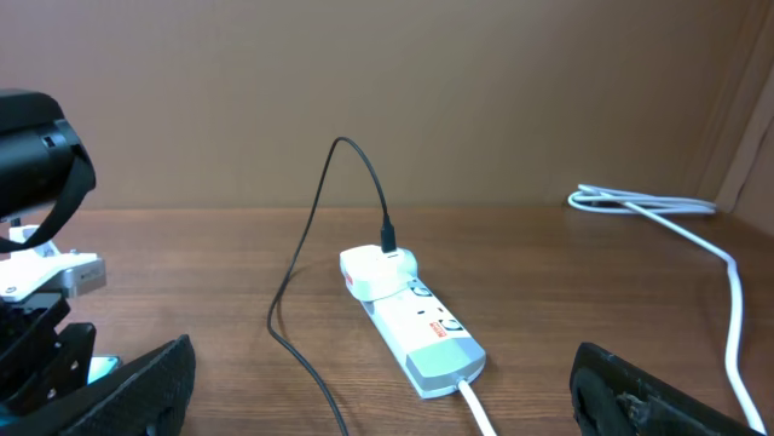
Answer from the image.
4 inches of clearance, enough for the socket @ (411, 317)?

Yep.

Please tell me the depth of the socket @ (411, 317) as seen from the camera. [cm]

Close to 35.7 centimeters.

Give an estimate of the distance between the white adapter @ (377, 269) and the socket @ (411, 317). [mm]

Around 55 millimeters, point to point.

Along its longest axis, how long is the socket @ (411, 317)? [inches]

That's around 6.2 inches.

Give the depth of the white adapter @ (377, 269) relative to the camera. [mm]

It's 374 millimeters away.

